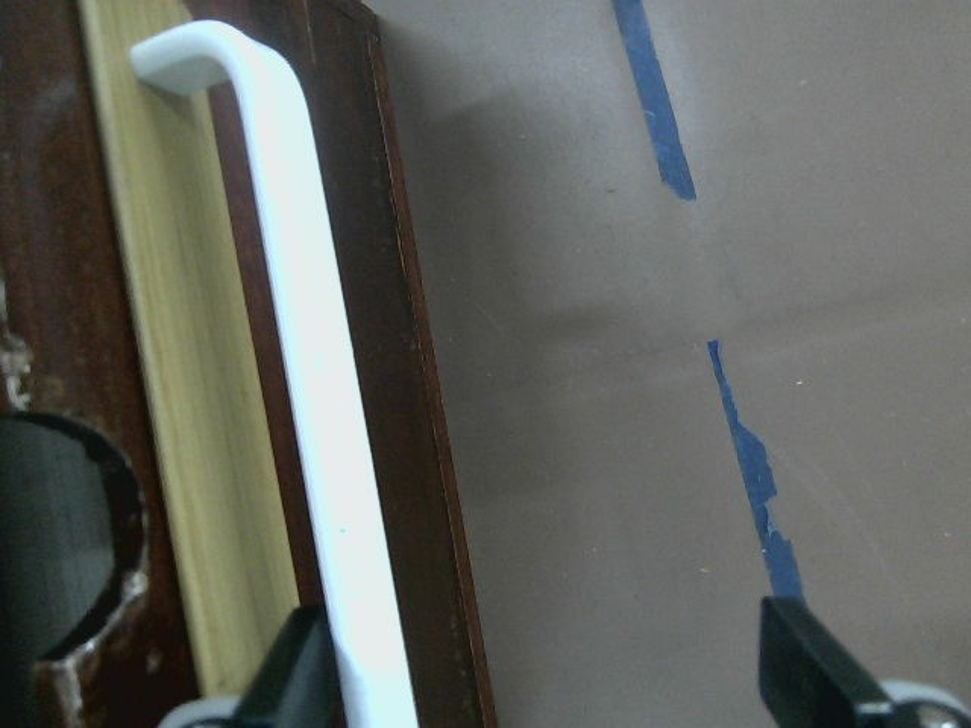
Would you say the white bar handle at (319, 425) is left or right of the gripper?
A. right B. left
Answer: B.
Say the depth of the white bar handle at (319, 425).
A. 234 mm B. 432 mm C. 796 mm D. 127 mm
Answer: D.
